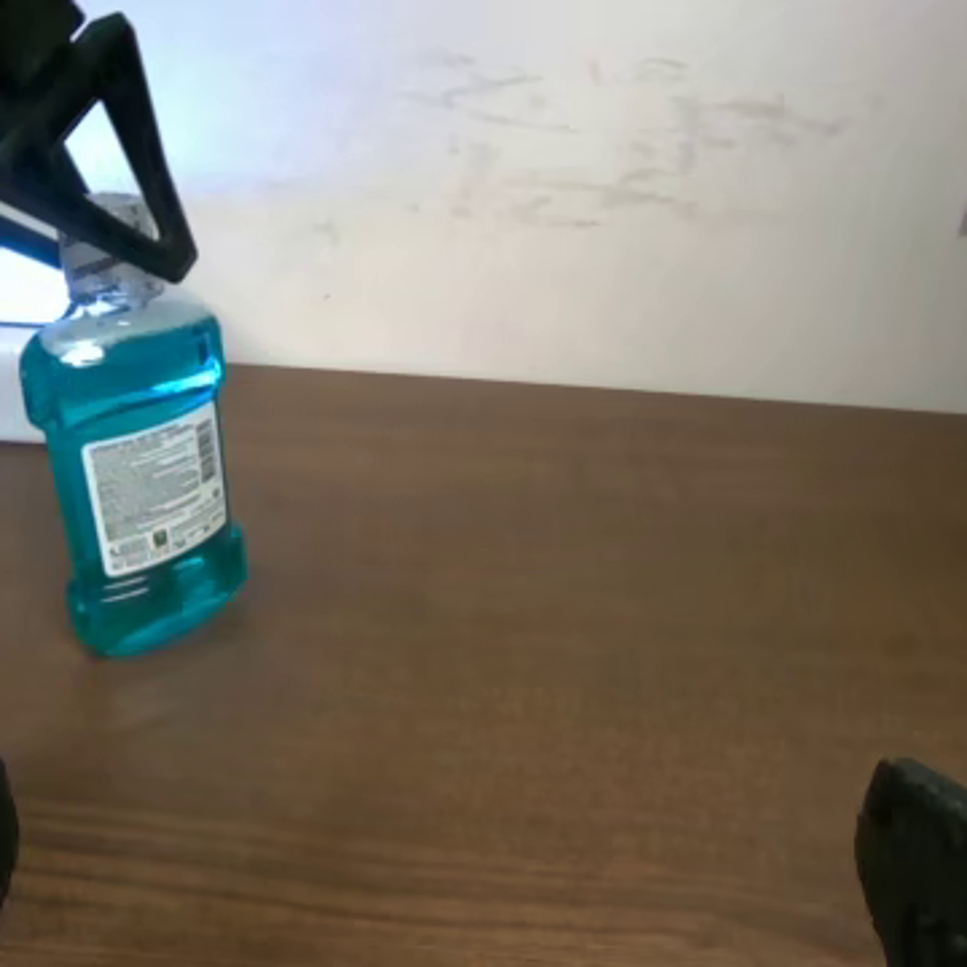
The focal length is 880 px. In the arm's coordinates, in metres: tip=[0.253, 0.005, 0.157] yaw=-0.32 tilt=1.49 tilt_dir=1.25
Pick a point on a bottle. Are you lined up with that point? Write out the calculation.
Bottle: at (127, 361)
Spot straight below the gripper: below the picture
Gap right in the picture ≈ -0.106 m
Gap up in the picture ≈ 0.218 m
Picture right, in the arm's axes = (cos(yaw), sin(yaw)) = (cos(-0.32), sin(-0.32)) = (0.949, -0.315)
Picture up, in the arm's axes = (-sin(yaw), cos(yaw)) = (0.315, 0.949)
Move = gap right × picture right + gap up × picture up = -0.106 × (0.949, -0.315) + 0.218 × (0.315, 0.949) = (-0.032, 0.240) m
Target = tip + move = (0.253, 0.005) + (-0.032, 0.240) = (0.221, 0.245) m
Length of the move = √((-0.032)² + 0.240²) = 0.242 m
Lined up (within 0.02 m)? 0.242 ≥ 0.02, so no
